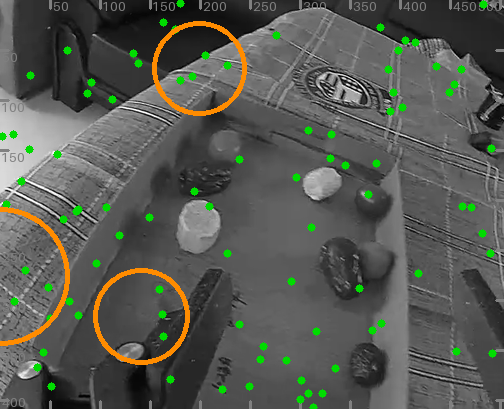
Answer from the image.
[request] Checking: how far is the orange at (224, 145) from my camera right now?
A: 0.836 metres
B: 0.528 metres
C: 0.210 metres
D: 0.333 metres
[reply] D
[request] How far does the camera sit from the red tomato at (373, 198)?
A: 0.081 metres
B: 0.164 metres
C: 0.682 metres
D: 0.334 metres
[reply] D
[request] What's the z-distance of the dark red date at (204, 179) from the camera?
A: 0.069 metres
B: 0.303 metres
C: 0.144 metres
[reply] B
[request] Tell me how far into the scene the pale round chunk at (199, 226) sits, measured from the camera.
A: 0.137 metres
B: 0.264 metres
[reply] B
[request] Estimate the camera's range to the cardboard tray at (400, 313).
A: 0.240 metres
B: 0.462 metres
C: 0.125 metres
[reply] A
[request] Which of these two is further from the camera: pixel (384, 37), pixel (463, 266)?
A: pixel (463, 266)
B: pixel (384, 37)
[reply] B
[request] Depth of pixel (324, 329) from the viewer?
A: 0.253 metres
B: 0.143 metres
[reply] A
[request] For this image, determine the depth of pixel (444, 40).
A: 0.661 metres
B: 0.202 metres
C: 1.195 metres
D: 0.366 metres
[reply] C
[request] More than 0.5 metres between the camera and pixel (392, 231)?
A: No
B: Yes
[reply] A
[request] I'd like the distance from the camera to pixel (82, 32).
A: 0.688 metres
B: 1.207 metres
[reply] B
